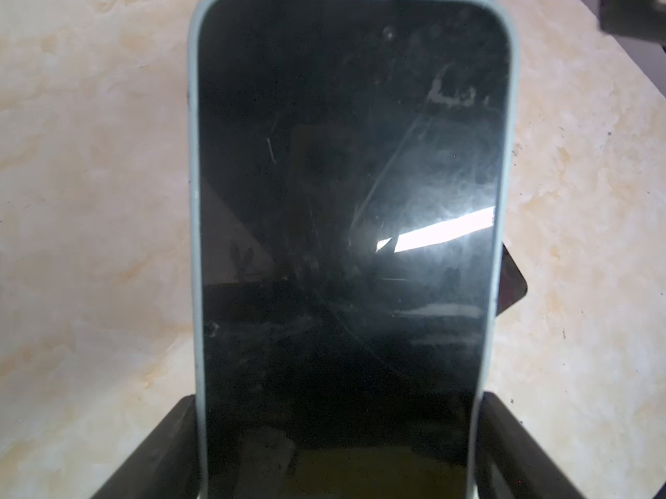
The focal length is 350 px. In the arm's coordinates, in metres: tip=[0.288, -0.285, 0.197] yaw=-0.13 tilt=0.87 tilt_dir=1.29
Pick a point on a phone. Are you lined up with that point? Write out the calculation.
Phone: pixel (352, 84)
Going straight down, the gripper lands at: (331, 417)
Gap right in the image: about -0.003 m
Gap up in the image: about 0.065 m
Image right, in the arm's axes = (cos(yaw), sin(yaw)) = (cos(-0.13), sin(-0.13)) = (0.992, -0.130)
Image up, in the arm's axes = (-sin(yaw), cos(yaw)) = (0.130, 0.992)
Move = gap right * image right + gap up * image up = -0.003 * (0.992, -0.130) + 0.065 * (0.130, 0.992) = (0.005, 0.065) m
Target = tip + move = (0.288, -0.285) + (0.005, 0.065) = (0.293, -0.220) m
Length of the move = sqrt(0.005^2 + 0.065^2) = 0.065 m
Lined up (within 0.02 m)? 0.065 >= 0.02, so no
